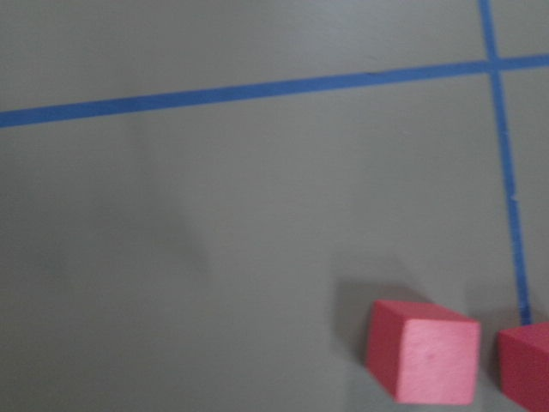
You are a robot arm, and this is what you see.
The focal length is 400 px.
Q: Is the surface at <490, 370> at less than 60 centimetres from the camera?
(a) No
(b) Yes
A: b
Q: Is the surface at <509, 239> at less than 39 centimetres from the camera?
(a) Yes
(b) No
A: a
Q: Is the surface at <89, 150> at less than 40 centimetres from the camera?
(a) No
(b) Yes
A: b
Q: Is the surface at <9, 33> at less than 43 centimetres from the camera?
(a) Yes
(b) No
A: a
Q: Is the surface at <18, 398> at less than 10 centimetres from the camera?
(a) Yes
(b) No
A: b
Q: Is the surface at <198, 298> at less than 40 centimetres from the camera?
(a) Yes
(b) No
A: a
